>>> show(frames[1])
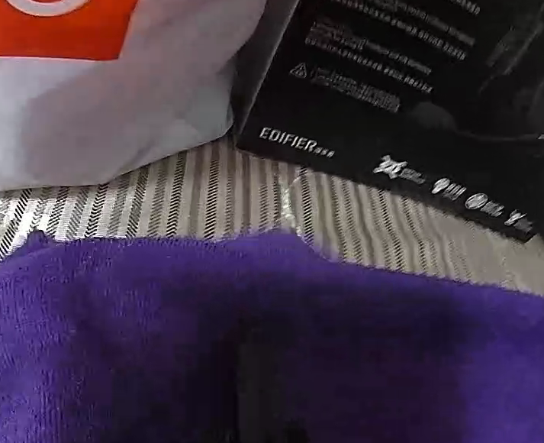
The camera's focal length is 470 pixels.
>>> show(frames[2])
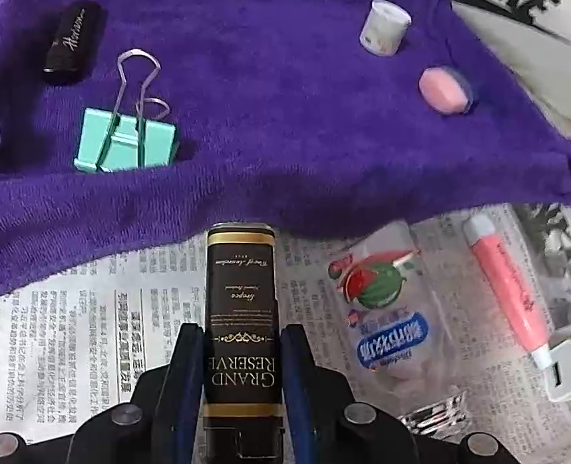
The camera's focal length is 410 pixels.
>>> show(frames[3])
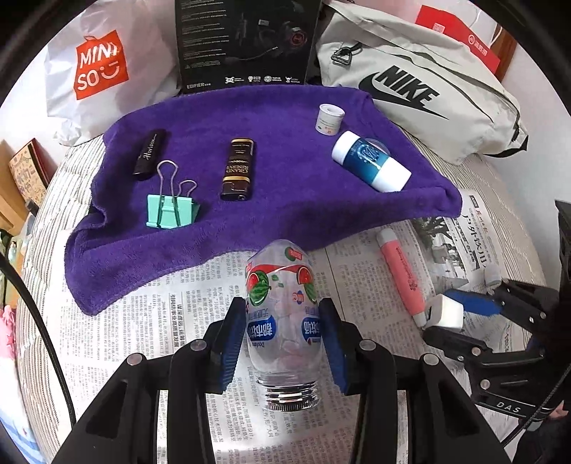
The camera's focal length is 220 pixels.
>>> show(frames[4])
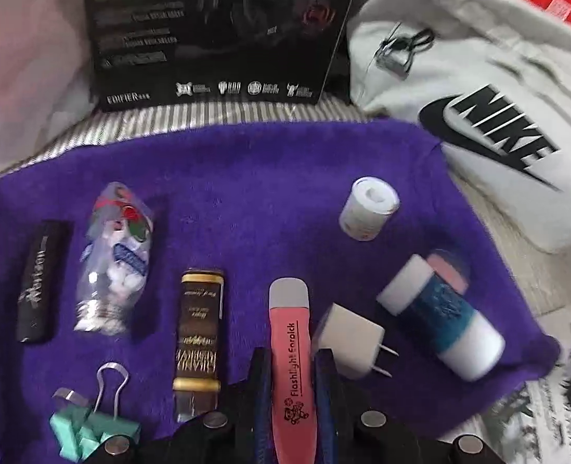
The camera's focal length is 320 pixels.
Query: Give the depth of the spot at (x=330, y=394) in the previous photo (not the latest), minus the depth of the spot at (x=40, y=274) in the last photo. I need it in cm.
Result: -2.5
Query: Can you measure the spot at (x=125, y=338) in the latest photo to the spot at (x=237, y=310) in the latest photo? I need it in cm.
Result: 6.3
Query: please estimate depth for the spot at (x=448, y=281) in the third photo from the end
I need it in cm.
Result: 18.6
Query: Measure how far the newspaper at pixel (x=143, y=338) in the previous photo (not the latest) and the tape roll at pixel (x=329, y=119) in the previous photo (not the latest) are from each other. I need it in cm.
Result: 27.6
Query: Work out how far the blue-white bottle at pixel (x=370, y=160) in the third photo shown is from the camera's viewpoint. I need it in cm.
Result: 17.6
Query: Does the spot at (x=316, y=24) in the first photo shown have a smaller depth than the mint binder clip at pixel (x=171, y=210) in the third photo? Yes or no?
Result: No.
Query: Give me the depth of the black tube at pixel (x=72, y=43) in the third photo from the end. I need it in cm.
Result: 18.7
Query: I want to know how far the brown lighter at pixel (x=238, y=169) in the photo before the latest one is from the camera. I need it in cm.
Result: 17.9
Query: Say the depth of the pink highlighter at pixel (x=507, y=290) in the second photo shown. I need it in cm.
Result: 18.1
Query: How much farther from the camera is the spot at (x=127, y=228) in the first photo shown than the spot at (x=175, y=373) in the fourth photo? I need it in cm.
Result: 5.0
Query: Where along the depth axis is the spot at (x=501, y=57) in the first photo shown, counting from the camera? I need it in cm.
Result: 19.3
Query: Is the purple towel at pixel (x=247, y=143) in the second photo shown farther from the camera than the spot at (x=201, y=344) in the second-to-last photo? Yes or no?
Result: Yes.
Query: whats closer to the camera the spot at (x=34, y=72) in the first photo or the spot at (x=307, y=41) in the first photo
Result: spot at (x=34, y=72) in the first photo
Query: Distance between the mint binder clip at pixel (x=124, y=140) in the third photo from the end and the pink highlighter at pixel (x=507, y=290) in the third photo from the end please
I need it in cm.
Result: 19.1
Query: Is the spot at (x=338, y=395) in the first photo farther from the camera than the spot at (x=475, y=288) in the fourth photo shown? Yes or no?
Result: No.
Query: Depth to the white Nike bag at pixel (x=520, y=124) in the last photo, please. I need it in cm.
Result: 20.2
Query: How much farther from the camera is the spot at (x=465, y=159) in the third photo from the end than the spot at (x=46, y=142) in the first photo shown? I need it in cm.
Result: 3.5
